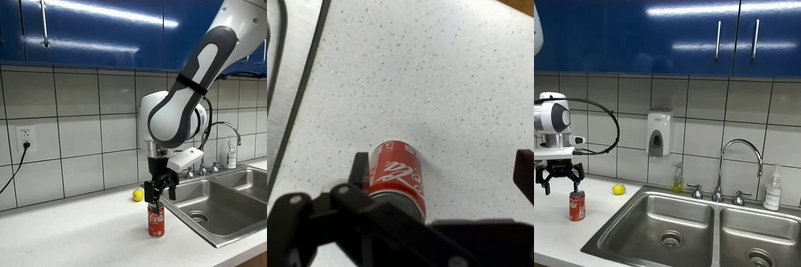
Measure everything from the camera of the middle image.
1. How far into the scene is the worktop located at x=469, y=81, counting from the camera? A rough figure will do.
29 cm
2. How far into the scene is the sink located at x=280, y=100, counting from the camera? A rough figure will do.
28 cm
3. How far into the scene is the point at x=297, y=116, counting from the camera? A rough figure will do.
30 cm
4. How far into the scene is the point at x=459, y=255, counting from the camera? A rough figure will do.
7 cm
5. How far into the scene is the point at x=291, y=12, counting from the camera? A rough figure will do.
26 cm
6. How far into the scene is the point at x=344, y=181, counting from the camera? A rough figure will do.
32 cm
